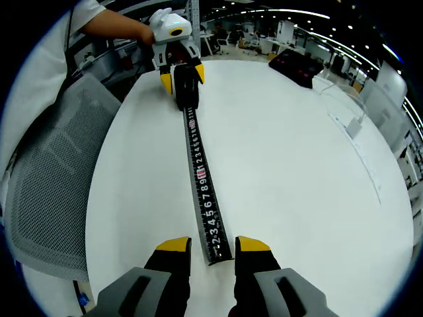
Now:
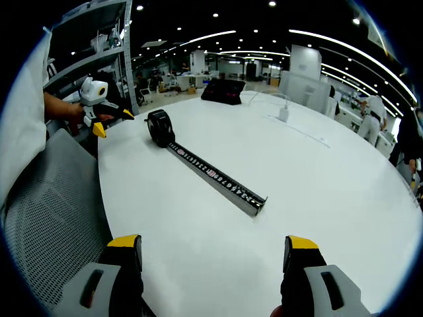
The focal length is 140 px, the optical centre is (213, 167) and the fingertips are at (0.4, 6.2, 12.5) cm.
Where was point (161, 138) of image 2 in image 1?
[182, 99]
